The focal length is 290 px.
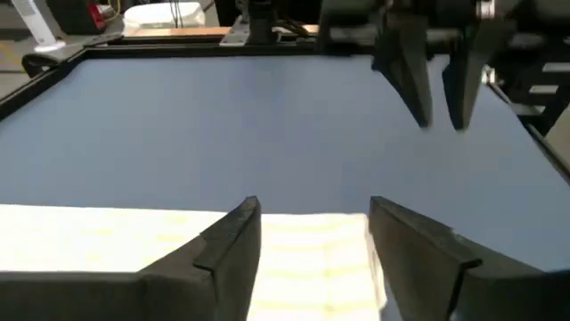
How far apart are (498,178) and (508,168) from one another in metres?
0.024

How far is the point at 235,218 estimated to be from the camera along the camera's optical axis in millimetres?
84

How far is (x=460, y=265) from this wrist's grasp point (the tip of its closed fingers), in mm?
57

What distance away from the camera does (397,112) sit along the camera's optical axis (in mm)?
413

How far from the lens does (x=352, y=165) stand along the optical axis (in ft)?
1.093

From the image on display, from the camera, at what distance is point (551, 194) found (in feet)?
0.950

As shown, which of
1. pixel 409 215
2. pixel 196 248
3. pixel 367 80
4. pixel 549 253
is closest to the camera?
pixel 196 248

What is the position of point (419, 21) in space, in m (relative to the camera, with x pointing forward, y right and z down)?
(0.224, 0.104, -0.111)

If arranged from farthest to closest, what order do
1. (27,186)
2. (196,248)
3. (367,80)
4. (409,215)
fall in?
(367,80), (27,186), (409,215), (196,248)

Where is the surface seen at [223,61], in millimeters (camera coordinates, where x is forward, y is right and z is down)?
(570, -126, -201)

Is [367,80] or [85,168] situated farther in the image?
[367,80]

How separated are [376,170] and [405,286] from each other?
25.9 cm

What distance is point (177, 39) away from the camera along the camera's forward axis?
0.621 meters

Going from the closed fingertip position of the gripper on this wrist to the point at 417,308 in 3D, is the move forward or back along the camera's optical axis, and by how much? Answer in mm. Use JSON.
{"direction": "back", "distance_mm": 38}

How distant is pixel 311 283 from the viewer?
0.742 ft

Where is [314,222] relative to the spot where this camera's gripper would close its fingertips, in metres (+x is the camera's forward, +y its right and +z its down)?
(0.162, 0.016, 0.036)

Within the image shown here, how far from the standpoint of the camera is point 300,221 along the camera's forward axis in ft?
0.895

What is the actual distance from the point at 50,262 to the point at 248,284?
0.259 meters

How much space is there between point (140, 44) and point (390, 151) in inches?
23.30

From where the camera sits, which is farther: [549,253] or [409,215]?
[549,253]

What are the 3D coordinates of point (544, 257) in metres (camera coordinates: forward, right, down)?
(0.240, 0.216, 0.079)

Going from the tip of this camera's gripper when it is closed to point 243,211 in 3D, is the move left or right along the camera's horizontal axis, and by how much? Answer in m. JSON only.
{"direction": "left", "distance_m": 0.024}

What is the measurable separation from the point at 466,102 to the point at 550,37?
47.4cm

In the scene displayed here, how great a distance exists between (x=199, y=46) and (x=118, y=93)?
187mm

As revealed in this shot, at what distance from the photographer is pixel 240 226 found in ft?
0.255

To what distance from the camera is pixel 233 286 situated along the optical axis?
0.071 metres

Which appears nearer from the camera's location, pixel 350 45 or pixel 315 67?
pixel 350 45
